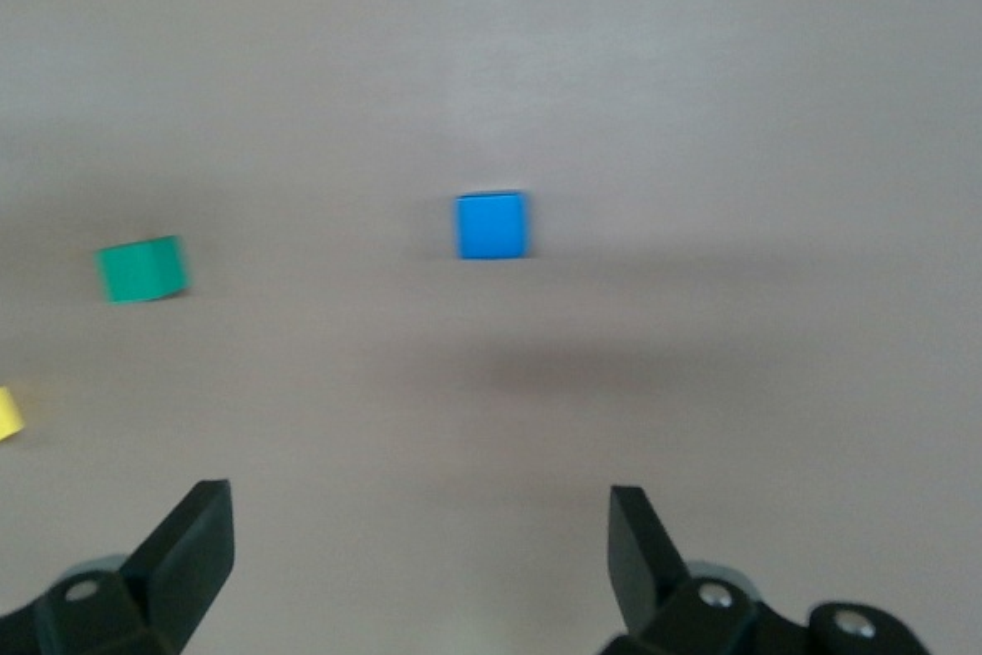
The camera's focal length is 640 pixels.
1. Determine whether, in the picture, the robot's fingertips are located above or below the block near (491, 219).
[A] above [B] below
[B]
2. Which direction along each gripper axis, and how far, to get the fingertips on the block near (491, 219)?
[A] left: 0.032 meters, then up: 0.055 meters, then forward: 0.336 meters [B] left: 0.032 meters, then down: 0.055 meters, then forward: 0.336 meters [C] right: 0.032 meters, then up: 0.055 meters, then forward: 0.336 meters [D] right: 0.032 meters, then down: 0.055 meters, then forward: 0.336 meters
[C]
